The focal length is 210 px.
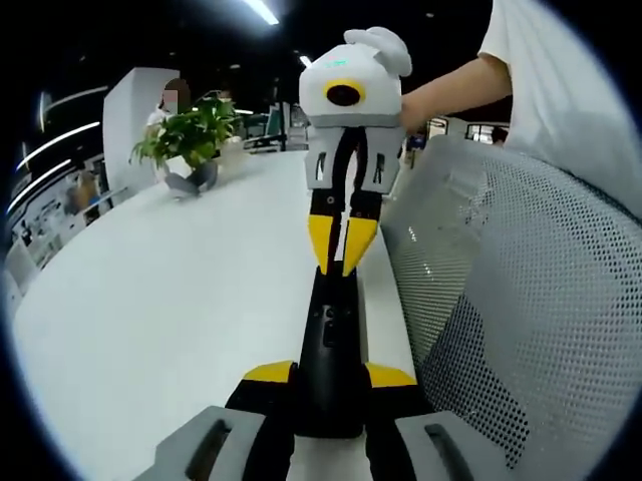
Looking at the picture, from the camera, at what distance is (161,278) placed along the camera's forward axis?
0.199 metres

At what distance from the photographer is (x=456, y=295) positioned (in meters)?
0.144

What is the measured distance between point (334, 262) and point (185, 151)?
59.7 cm

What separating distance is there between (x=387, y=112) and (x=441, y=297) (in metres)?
0.156

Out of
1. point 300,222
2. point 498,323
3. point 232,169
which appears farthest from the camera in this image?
point 232,169

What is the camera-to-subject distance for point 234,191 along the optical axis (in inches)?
19.39

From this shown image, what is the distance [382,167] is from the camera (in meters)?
0.165

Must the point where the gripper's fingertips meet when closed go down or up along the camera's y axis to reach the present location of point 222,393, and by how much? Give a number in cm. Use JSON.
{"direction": "down", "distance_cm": 3.9}

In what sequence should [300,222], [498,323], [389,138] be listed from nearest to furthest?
[498,323], [389,138], [300,222]

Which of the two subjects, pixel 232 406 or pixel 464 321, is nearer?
pixel 232 406

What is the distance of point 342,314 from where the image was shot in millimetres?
162

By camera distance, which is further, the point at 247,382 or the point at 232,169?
the point at 232,169

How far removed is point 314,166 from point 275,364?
162mm

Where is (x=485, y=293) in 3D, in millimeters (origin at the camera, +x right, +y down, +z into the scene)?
(109, 25, 121)

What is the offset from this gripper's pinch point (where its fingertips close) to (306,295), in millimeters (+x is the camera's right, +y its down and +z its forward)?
(-20, -18, 64)

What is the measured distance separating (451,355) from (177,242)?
1.242 feet

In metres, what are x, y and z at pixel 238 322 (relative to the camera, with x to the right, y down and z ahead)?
(-0.078, 0.053, 0.159)

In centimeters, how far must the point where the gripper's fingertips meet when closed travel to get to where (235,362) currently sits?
7.1

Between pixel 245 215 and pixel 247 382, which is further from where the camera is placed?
pixel 245 215

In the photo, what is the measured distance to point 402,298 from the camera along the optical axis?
0.645 ft

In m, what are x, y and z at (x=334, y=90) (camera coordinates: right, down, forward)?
(0.002, -0.129, 0.125)

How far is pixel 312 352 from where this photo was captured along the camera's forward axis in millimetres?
136

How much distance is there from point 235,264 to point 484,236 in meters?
0.251

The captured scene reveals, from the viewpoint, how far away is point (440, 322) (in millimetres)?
147

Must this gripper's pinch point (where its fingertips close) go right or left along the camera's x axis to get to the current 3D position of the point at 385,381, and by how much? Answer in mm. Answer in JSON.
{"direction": "right", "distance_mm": 28}

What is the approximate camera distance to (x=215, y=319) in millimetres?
159

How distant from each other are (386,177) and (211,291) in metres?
0.197
